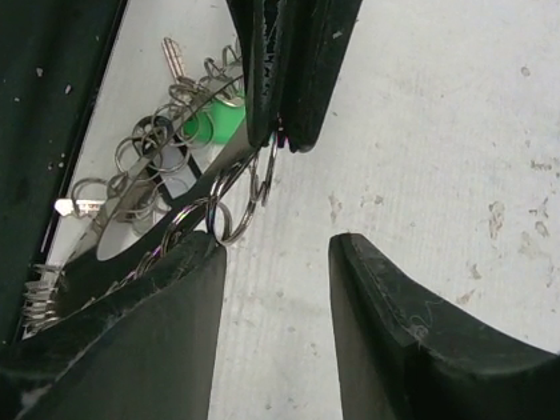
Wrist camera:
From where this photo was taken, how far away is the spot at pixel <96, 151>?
10.6in

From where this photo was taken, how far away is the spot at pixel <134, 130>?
10.9in

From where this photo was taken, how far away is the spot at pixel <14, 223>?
10.0in

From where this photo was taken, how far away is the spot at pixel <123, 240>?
10.5in

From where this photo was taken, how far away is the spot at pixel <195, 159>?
11.1in

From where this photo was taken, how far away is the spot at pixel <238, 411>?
10.6in

